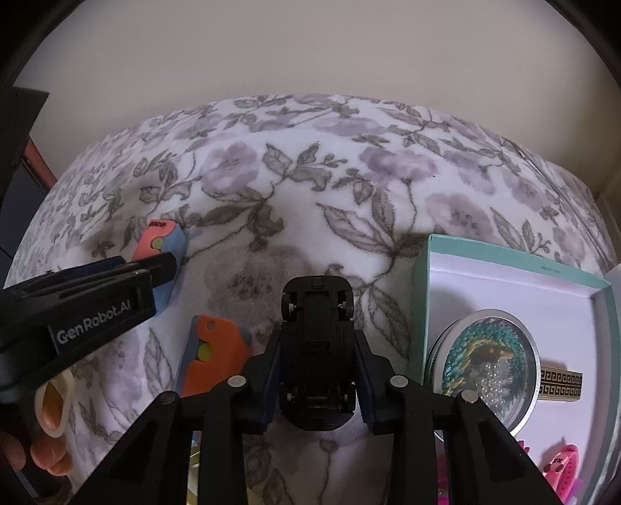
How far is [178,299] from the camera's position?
5.71 inches

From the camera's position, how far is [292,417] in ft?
0.311

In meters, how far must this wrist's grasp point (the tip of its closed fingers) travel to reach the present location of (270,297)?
0.038

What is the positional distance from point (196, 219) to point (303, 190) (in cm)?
9.0

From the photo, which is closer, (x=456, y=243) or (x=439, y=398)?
(x=439, y=398)

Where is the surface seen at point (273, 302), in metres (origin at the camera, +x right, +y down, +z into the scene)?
(-0.025, 0.017, 0.140)

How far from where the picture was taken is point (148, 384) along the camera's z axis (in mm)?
119

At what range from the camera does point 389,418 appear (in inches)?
2.49

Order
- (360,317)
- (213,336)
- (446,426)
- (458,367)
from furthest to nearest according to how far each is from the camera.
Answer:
(360,317)
(213,336)
(458,367)
(446,426)

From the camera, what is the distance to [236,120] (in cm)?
25.2

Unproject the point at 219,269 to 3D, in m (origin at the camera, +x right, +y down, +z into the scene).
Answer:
(-0.065, -0.003, 0.153)

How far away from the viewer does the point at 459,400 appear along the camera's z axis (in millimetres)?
62

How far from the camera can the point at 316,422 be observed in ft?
0.314

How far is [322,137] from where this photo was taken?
21.1cm

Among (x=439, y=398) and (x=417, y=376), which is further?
(x=417, y=376)

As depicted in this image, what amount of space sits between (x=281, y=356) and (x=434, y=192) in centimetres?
16.8

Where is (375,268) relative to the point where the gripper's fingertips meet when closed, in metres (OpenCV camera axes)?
(0.037, -0.040, 0.016)

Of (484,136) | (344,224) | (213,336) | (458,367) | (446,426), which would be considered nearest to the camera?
(446,426)

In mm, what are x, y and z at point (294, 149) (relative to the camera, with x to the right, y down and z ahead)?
(-19, -117, 203)

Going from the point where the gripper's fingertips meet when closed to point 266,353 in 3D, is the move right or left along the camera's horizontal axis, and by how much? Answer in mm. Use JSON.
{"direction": "left", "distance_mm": 22}

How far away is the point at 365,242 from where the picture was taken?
0.153 meters

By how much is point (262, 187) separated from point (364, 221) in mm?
87

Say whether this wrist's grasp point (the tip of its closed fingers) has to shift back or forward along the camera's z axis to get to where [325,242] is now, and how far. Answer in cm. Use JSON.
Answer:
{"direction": "forward", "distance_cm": 2.6}

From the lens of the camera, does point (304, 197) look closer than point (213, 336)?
No

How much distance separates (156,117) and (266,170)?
38.5 centimetres

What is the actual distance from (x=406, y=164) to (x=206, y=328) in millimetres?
201

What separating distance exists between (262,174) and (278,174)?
0.59 inches
